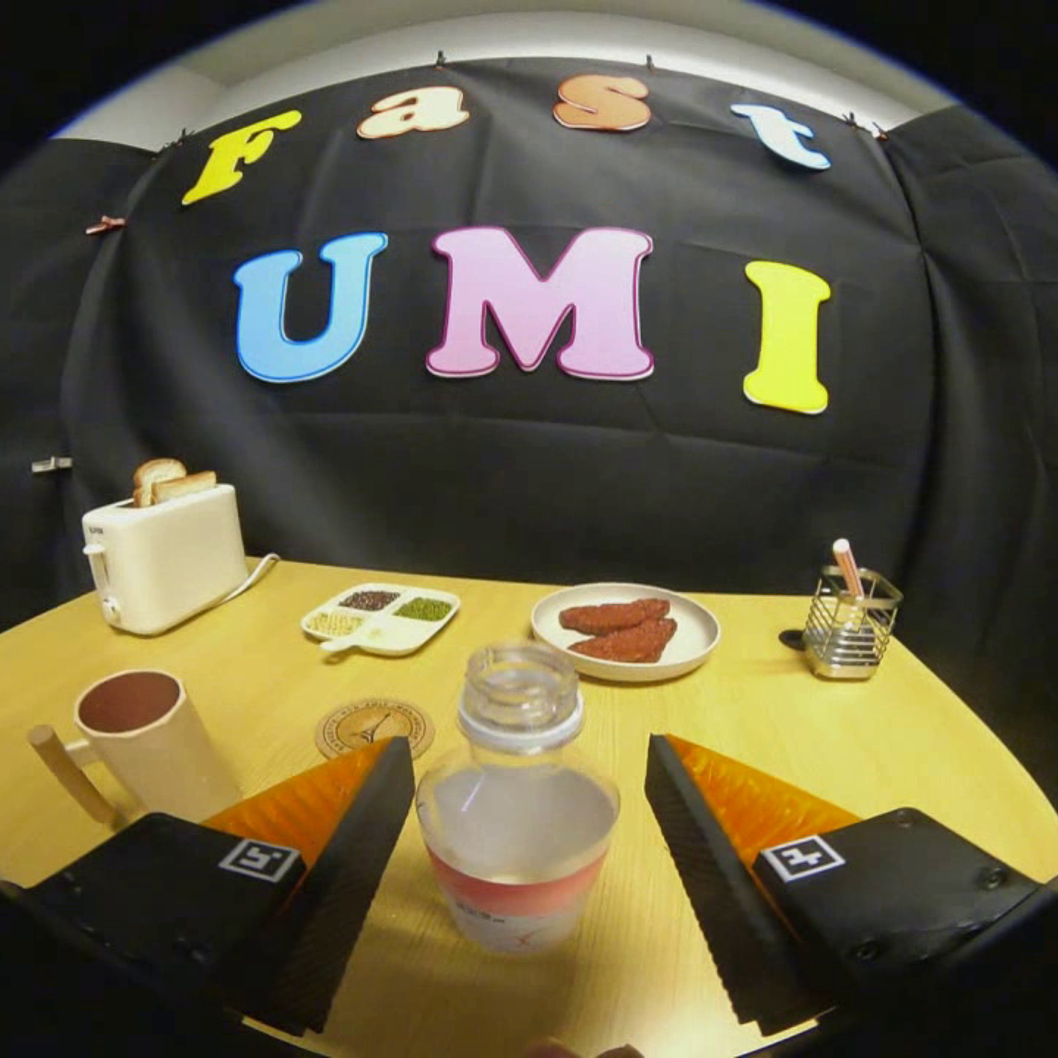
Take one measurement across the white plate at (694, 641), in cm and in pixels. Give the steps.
Actual size: about 18.9 cm
Opposite edges: (534, 631), (719, 631)
Apparent size = 719 - 534 = 185 px
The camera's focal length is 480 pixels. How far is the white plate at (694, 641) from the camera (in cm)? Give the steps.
Distance = focal length * actual size / apparent size = 480 * 18.9 / 185 = 49.0 cm
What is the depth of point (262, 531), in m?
0.747
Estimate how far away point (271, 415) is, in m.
0.692
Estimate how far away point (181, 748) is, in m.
0.171
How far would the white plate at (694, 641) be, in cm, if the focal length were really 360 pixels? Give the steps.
Distance = focal length * actual size / apparent size = 360 * 18.9 / 185 = 36.8 cm
